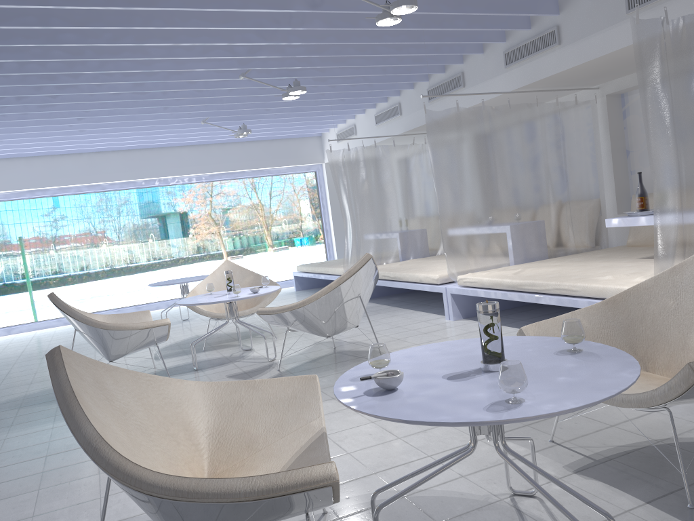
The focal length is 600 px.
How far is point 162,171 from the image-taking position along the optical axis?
917 centimetres

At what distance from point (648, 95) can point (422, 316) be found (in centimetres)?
298

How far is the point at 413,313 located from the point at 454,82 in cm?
254

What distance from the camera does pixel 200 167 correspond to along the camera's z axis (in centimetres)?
939

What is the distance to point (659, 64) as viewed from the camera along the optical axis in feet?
10.5

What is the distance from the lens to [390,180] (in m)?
7.51

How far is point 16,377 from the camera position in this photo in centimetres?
529

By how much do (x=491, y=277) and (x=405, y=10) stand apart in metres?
2.13

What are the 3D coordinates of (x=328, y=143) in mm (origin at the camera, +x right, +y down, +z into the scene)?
(-308, -1931, 9926)

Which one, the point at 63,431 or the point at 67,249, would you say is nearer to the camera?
the point at 63,431

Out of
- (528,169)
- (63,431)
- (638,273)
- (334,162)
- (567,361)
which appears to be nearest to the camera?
(567,361)

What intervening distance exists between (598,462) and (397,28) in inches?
146

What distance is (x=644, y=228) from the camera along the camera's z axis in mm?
5519

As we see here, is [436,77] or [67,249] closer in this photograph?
[436,77]

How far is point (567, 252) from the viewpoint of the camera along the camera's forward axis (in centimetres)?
587

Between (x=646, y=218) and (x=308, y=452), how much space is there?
11.1 ft

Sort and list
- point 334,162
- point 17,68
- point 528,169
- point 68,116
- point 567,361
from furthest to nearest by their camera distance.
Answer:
point 334,162 > point 68,116 > point 528,169 > point 17,68 > point 567,361

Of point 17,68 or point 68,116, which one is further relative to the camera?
point 68,116

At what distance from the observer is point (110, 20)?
396 centimetres

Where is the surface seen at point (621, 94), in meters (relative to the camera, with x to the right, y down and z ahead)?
(2.73, -1.65, 5.98)

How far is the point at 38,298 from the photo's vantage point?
398 inches

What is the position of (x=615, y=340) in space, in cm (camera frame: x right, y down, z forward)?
(110, 33, 248)

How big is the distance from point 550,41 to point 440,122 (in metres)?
1.13
